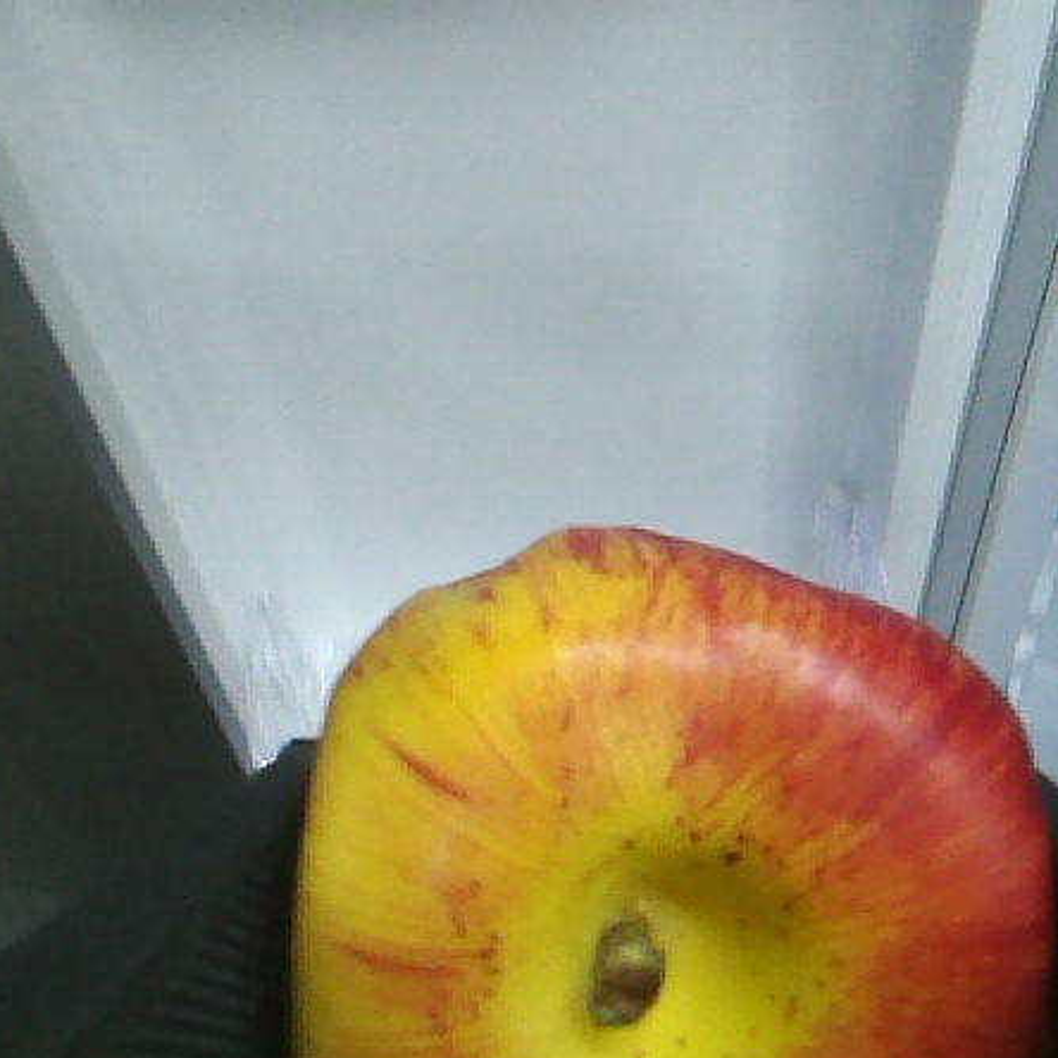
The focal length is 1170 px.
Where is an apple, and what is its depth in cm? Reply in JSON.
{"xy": [673, 844], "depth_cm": 9.5}
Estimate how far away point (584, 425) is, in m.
0.496
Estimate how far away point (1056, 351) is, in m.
0.538
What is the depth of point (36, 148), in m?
0.346
